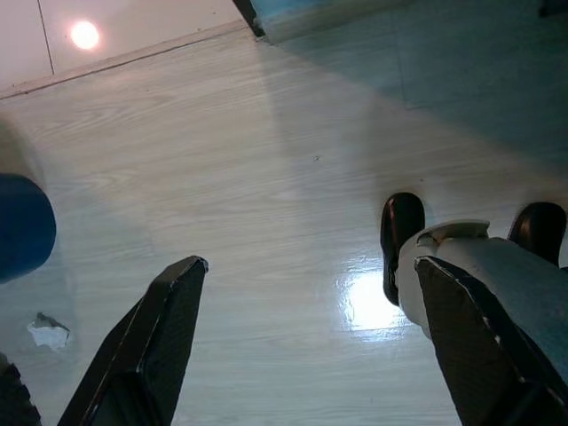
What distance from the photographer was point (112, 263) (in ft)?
2.396

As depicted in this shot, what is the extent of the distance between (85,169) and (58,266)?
22.0cm

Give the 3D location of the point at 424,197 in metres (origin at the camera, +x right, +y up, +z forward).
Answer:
(0.234, 0.024, 0.612)

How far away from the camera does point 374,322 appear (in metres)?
0.656

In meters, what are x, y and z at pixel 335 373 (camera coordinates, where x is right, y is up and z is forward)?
(0.092, -0.305, 0.677)

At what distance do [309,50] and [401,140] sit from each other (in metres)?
0.223

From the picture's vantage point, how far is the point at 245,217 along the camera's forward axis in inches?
26.32

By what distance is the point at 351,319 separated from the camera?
66.2 cm

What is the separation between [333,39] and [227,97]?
0.691 ft

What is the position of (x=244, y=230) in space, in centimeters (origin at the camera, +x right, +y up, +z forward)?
(-7.9, -3.5, 67.1)

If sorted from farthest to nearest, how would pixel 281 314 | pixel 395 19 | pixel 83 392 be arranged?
pixel 281 314, pixel 395 19, pixel 83 392

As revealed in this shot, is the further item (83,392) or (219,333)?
(219,333)

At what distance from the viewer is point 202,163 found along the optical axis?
0.673 metres

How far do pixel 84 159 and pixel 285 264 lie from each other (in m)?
0.451

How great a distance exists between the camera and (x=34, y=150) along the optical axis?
733 millimetres

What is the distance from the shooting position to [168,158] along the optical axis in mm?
682

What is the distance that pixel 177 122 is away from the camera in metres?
0.681

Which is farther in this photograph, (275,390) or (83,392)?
(275,390)

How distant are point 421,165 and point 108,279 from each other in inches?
25.36

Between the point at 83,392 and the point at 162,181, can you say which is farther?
the point at 162,181

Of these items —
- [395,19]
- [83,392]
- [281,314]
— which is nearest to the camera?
[83,392]

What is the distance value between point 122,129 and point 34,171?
0.727 ft

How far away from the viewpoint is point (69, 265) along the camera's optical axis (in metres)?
0.753
